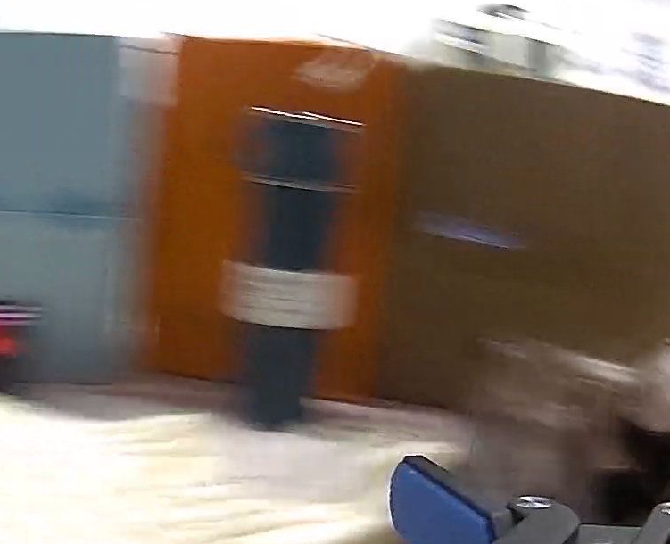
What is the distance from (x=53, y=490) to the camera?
28.3cm

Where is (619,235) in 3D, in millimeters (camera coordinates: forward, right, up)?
(515, 236, 31)

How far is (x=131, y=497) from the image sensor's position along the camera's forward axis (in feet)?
0.95

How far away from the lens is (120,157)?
0.47 metres

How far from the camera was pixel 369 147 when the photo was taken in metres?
0.51

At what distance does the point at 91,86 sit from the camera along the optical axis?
45.1cm

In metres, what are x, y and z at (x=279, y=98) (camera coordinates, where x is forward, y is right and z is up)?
(0.500, -0.039, 0.132)

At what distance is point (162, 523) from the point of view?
0.27 meters

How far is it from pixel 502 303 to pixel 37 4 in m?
3.89

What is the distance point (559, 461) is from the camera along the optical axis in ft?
0.91

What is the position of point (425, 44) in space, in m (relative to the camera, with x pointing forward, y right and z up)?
(3.618, 0.555, 1.271)

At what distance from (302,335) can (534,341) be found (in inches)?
7.95

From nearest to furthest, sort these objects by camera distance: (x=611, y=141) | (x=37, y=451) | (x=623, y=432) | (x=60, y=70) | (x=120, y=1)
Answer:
(x=623, y=432)
(x=37, y=451)
(x=60, y=70)
(x=611, y=141)
(x=120, y=1)

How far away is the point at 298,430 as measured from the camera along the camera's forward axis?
1.513ft

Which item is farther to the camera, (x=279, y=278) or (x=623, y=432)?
(x=279, y=278)

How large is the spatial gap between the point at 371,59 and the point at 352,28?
3.45 m

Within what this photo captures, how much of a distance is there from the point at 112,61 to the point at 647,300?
0.46 metres

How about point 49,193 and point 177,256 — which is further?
point 177,256

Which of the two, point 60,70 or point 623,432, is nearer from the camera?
point 623,432

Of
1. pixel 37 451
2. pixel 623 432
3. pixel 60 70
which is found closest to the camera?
pixel 623 432

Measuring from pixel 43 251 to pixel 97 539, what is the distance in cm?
27.6

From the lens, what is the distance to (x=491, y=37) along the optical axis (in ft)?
11.38

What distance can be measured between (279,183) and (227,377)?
187 millimetres
